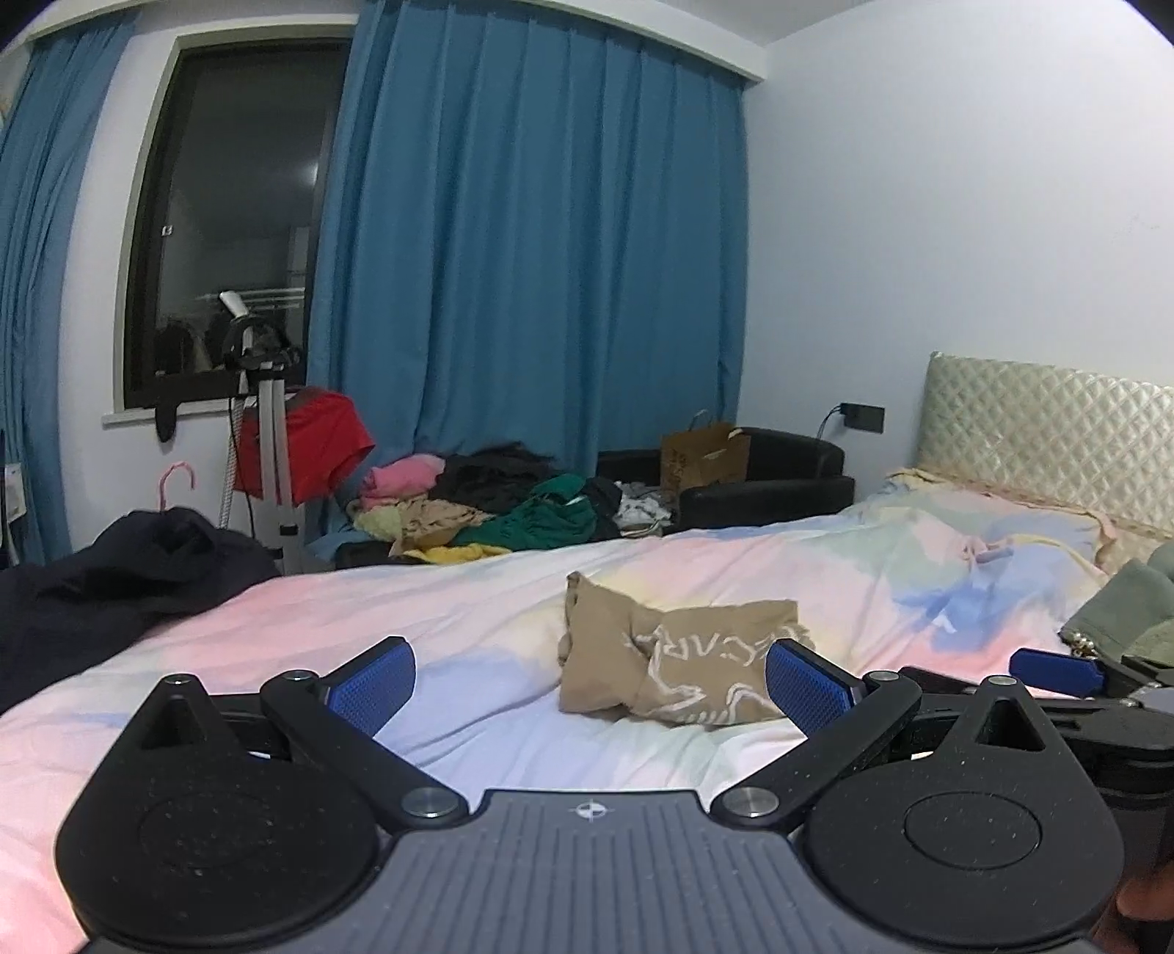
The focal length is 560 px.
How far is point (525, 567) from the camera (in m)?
0.902
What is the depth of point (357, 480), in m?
1.733
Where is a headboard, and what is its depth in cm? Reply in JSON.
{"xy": [1009, 428], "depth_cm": 122.5}
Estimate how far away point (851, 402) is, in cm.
182.1
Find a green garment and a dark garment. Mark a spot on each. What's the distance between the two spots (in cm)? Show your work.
Green garment: pixel (556, 514), depth: about 160.8 cm
Dark garment: pixel (495, 478), depth: about 176.1 cm
Gap across the image: about 23.5 cm
Depth gap = 176.1 - 160.8 = 15.3 cm
Straight-line distance = sqrt(gap across the image^2 + depth gap^2) = sqrt(23.5^2 + 15.3^2) = 28.0 cm
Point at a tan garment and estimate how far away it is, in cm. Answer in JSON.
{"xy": [679, 664], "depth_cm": 58.4}
